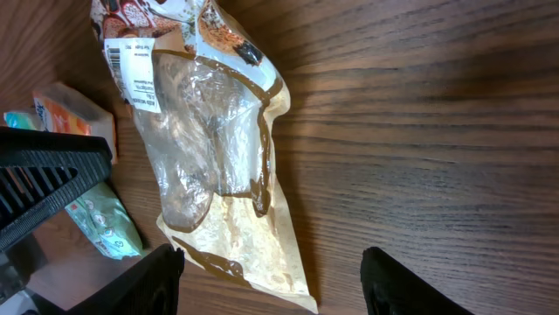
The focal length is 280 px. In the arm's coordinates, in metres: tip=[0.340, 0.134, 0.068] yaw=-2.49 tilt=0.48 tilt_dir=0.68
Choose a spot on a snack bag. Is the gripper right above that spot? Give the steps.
Snack bag: pixel (201, 83)
Where the gripper would land: (341, 166)
Gap right in the picture: about -0.067 m
Gap up in the picture: about 0.045 m
Picture right, in the arm's axes = (cos(yaw), sin(yaw)) = (cos(-2.49), sin(-2.49)) = (-0.795, -0.606)
Picture up, in the arm's axes = (-sin(yaw), cos(yaw)) = (0.606, -0.795)
Move = gap right * picture right + gap up * picture up = -0.067 * (-0.795, -0.606) + 0.045 * (0.606, -0.795) = (0.081, 0.005) m
New position = tip + move = (0.340, 0.134) + (0.081, 0.005) = (0.421, 0.139) m
Distance to move = sqrt(0.081^2 + 0.005^2) = 0.081 m
Lined up (within 0.02 m)? 0.081 >= 0.02, so no
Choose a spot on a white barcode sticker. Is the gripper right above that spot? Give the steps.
White barcode sticker: pixel (127, 51)
Where the gripper would land: (341, 166)
Gap right in the picture: about -0.118 m
Gap up in the picture: about 0.058 m
Picture right, in the arm's axes = (cos(yaw), sin(yaw)) = (cos(-2.49), sin(-2.49)) = (-0.795, -0.606)
Picture up, in the arm's axes = (-sin(yaw), cos(yaw)) = (0.606, -0.795)
Move = gap right * picture right + gap up * picture up = -0.118 * (-0.795, -0.606) + 0.058 * (0.606, -0.795) = (0.129, 0.025) m
New position = tip + move = (0.340, 0.134) + (0.129, 0.025) = (0.469, 0.159) m
Distance to move = sqrt(0.129^2 + 0.025^2) = 0.131 m
Lined up (within 0.02 m)? 0.131 >= 0.02, so no
